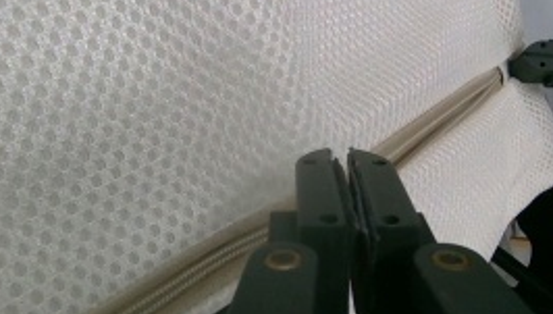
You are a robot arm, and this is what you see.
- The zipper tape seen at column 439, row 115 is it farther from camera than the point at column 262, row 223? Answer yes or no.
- Yes.
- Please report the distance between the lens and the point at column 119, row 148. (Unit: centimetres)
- About 11.3 centimetres.
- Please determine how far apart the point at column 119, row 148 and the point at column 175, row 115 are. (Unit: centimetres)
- About 1.8 centimetres.
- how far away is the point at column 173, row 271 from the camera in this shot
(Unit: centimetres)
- About 9.9 centimetres.
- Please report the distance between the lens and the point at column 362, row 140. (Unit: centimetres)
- About 17.1 centimetres.
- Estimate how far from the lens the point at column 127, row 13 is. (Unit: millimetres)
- About 115 millimetres.
